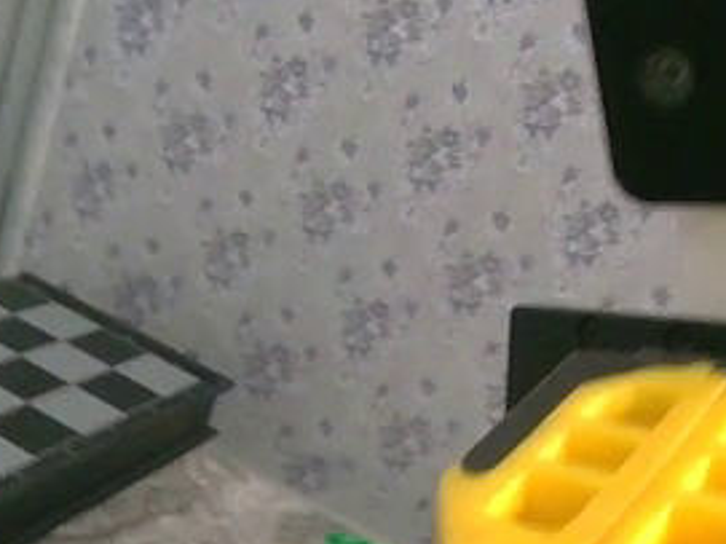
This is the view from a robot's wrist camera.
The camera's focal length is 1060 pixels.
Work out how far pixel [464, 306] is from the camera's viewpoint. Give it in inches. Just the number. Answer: 28.3
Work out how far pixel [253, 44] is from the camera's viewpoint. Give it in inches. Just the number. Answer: 29.3
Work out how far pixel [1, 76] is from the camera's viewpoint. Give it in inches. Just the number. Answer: 31.1
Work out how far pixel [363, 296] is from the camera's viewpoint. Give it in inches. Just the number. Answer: 29.3
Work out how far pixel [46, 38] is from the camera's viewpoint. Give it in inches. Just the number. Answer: 31.0
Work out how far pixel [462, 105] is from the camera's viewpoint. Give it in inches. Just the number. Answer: 27.4
